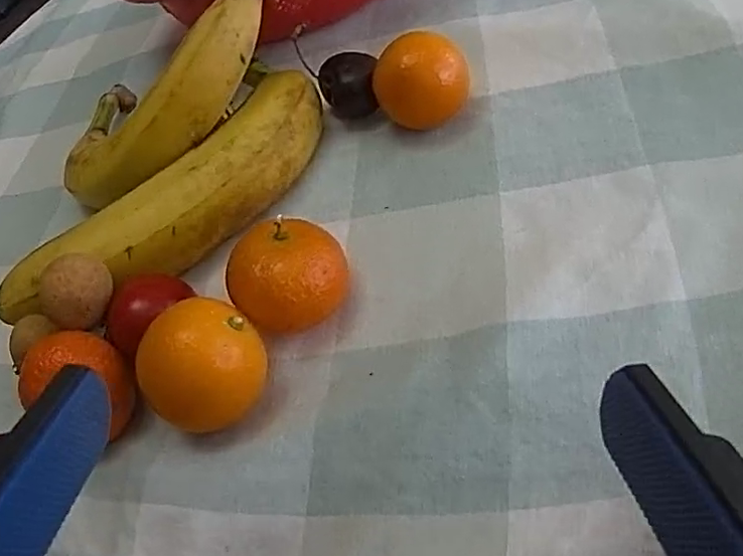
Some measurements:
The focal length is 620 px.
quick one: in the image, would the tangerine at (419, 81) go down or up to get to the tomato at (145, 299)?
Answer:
Down
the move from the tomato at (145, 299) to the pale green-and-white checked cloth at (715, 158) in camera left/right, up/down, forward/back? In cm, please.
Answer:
18.8 cm to the right, 4.6 cm up and 0.8 cm back
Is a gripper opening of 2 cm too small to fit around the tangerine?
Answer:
Yes
